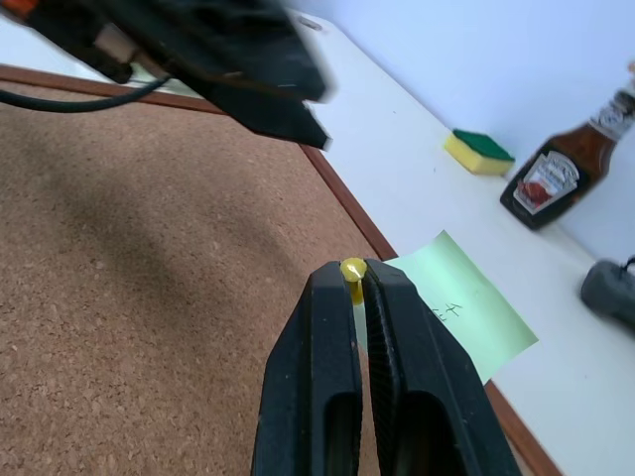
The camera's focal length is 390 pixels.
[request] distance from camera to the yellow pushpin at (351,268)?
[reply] I'd estimate 0.093 meters.
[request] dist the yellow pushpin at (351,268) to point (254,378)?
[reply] Somewhere around 0.106 meters.
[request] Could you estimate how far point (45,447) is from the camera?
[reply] Depth: 0.126 meters.
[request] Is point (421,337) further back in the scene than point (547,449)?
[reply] nope
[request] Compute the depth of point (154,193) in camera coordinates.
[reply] Approximately 0.232 meters.
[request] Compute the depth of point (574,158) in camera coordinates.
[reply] The depth is 0.443 meters.
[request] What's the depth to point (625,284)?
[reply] It's 0.394 meters away.
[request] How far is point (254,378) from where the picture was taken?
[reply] That's 0.175 meters.
